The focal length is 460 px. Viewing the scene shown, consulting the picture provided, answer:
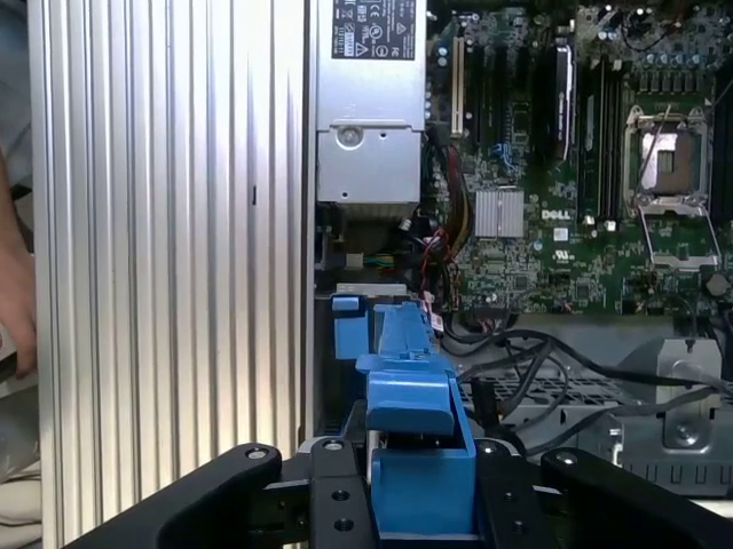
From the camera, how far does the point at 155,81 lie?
43.1 centimetres

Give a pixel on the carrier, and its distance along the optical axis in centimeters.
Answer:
[418, 459], 10.1 centimeters

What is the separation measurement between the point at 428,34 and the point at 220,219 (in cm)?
25.6

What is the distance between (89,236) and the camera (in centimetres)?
43.6

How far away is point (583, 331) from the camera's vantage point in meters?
0.44

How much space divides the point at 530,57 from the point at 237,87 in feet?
0.90

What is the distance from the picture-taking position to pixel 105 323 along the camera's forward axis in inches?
17.29

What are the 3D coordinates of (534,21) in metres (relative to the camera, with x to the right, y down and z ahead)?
(0.155, -0.239, 0.412)

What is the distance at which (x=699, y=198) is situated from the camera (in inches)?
16.32

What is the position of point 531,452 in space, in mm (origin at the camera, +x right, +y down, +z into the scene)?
(127, 131, 344)

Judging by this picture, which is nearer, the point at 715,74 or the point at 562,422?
the point at 562,422

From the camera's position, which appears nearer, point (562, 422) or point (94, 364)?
point (562, 422)

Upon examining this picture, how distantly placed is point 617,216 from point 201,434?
0.45m

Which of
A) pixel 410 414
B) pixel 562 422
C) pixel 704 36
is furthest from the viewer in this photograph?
pixel 704 36

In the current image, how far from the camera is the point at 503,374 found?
0.43 meters

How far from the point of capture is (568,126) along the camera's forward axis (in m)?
0.35

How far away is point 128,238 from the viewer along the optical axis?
1.433 feet

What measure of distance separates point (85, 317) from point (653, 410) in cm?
49.1
